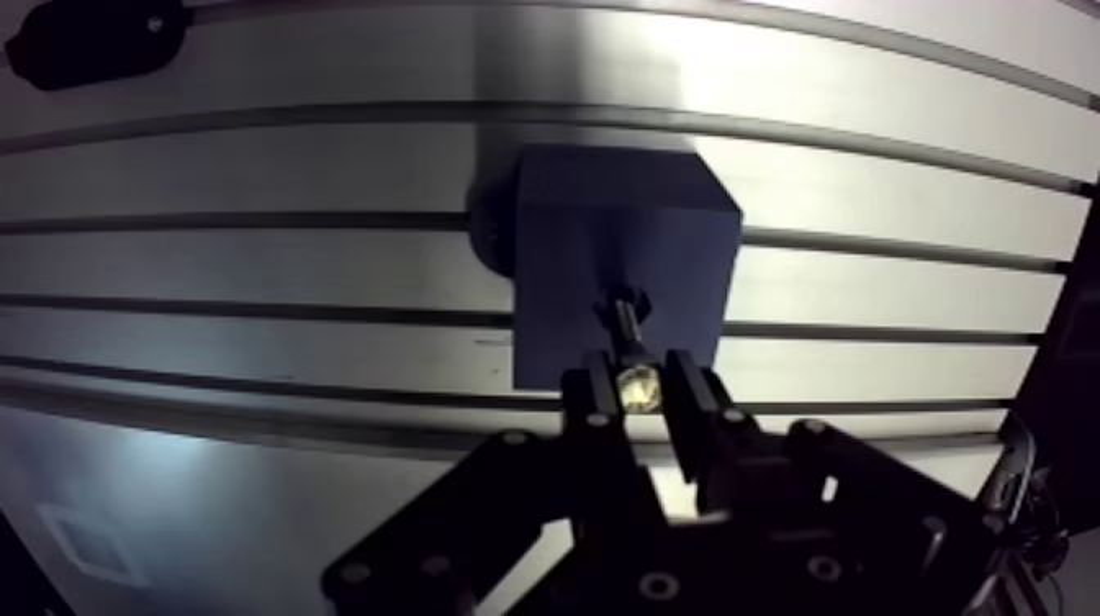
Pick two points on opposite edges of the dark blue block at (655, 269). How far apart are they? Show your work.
Actual span ≈ 7.2 cm
Endpoints: (516, 266), (731, 272)
Span in the image = √((731 - 516)² + (272 - 266)²) = 215 px
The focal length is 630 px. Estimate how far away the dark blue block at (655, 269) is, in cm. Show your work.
Depth = focal length × actual span / span in the image = 630 × 7.2 / 215 = 21.1 cm
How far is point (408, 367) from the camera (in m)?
0.32
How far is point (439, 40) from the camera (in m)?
0.23
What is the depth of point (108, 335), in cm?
31.4
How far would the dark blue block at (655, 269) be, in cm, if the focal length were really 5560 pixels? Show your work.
Depth = focal length × actual span / span in the image = 5560 × 7.2 / 215 = 186.2 cm
